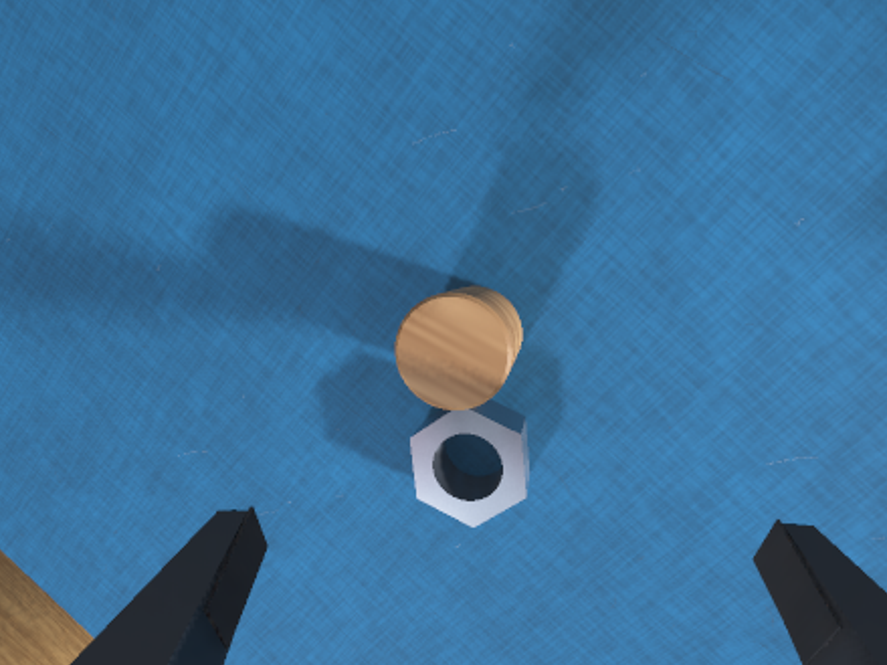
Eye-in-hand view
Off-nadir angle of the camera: 15°
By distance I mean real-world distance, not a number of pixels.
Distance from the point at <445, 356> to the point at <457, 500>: 58 mm
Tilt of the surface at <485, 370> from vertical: 90°
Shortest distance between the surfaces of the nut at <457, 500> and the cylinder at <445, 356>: 4 mm
